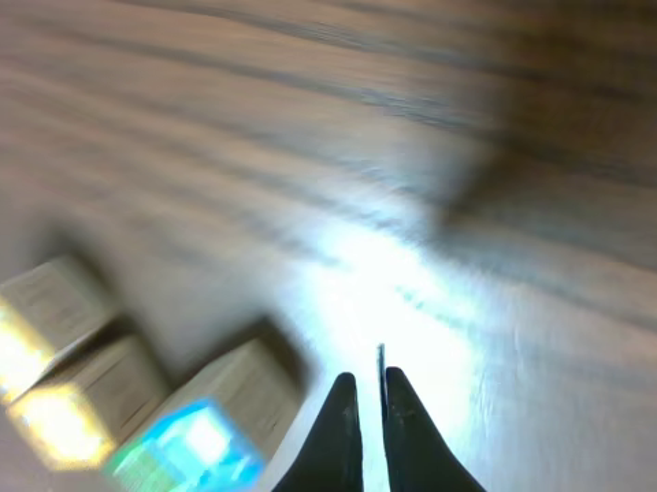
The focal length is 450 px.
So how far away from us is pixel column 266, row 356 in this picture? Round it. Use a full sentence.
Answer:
Pixel column 266, row 356 sits 14 centimetres from the camera.
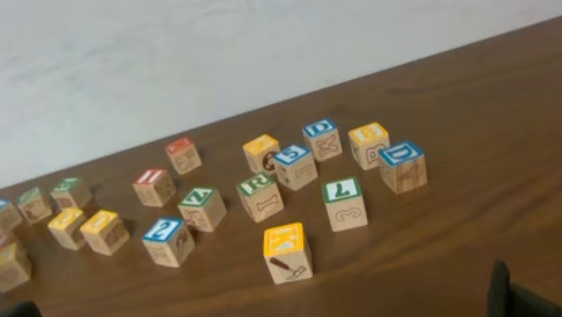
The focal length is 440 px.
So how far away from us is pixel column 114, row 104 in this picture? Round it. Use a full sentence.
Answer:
Pixel column 114, row 104 sits 60 centimetres from the camera.
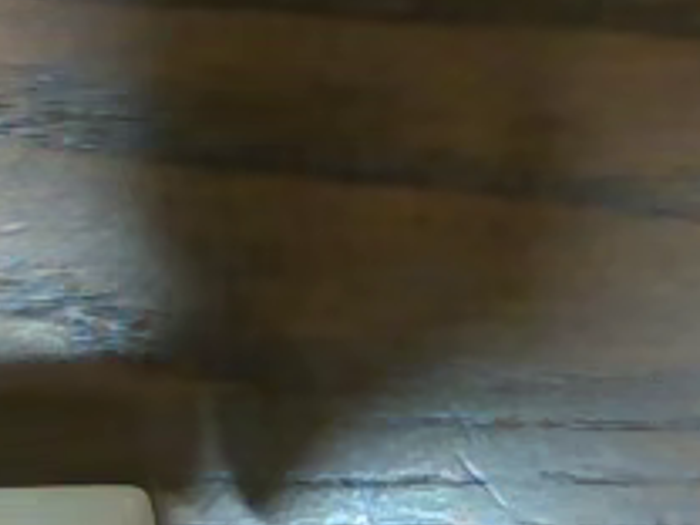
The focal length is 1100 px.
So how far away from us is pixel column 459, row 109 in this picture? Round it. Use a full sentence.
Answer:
Pixel column 459, row 109 sits 10 centimetres from the camera.
